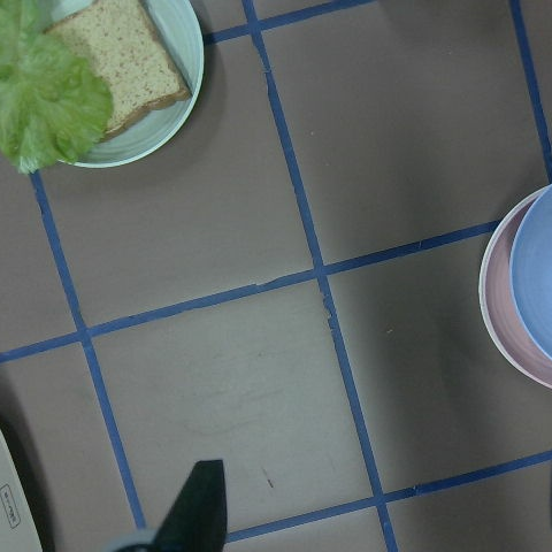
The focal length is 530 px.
Is the pink plate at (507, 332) left or right of the robot hand?
Answer: right
How far does the hand have to reach forward to get level with the pink plate, in centimetres? A rough figure will do.
Answer: 35
